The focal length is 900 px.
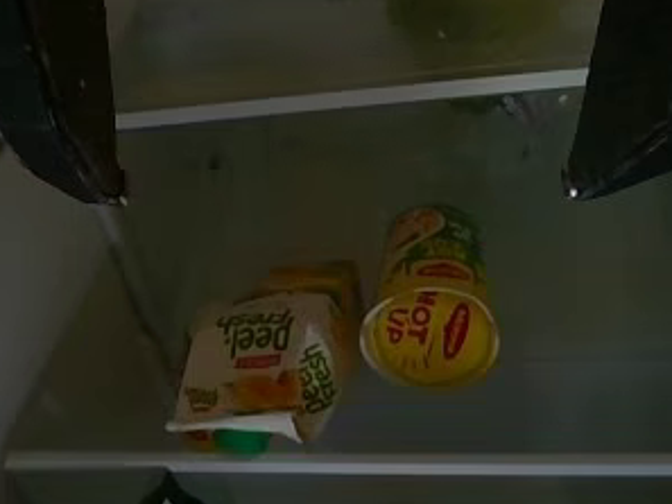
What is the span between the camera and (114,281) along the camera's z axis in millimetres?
727

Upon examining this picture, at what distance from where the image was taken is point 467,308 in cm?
57.1

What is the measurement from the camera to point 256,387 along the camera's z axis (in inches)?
19.76

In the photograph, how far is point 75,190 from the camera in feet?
0.329

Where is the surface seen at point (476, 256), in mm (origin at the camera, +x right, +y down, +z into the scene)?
(92, 4, 604)

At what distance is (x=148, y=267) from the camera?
764 mm

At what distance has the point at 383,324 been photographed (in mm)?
587

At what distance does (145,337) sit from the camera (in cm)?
77.3

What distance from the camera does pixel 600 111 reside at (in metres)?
0.106

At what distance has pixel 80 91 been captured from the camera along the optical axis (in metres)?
0.091
